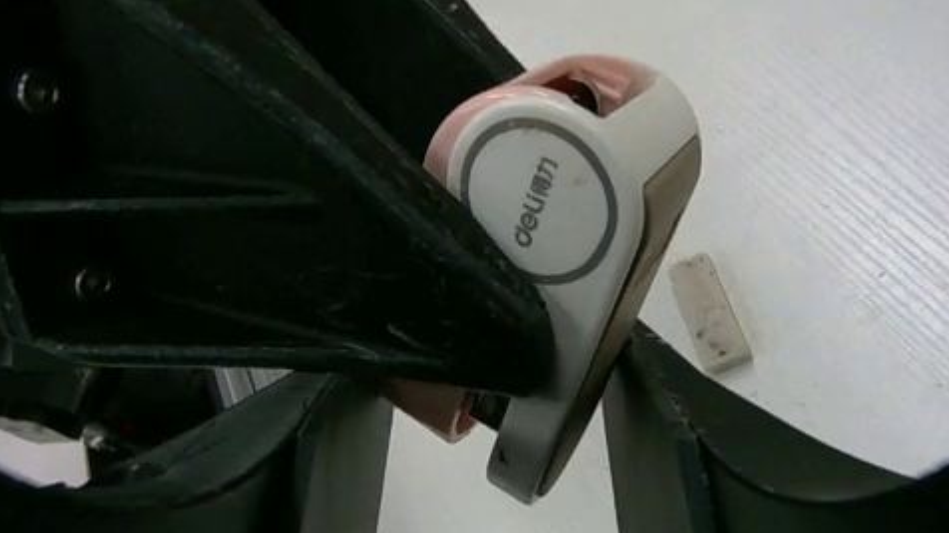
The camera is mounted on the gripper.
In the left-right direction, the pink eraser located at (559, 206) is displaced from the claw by 0.7 centimeters right.
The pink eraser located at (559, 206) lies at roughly 8.9 centimeters from the camera.
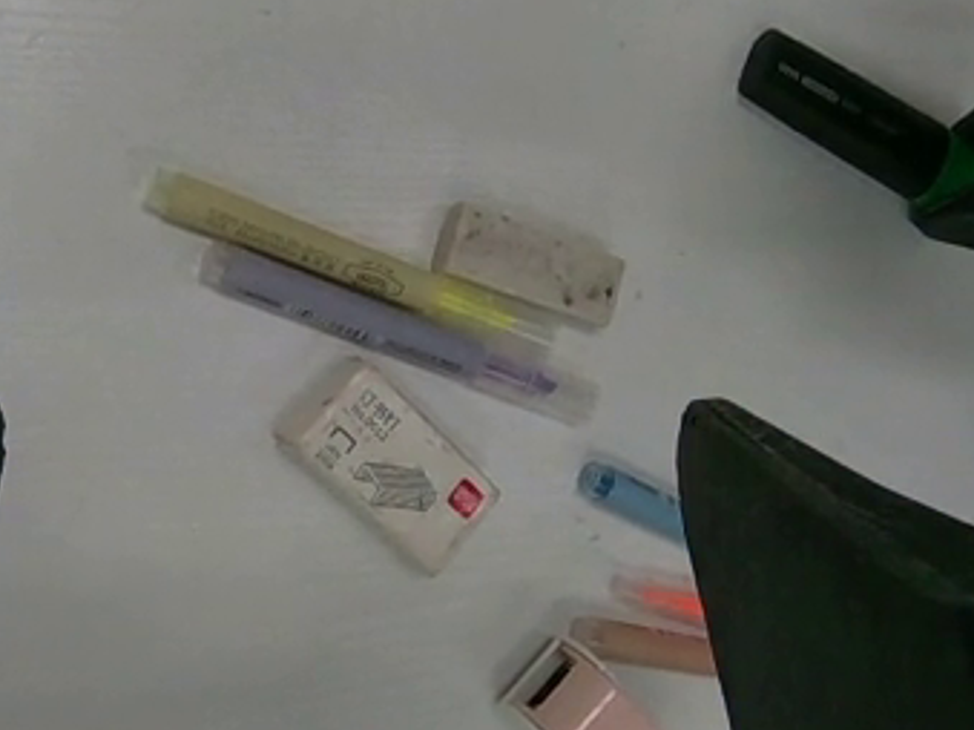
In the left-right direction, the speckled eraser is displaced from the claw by 4.8 centimeters right.
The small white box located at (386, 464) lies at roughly 29.0 centimeters from the camera.
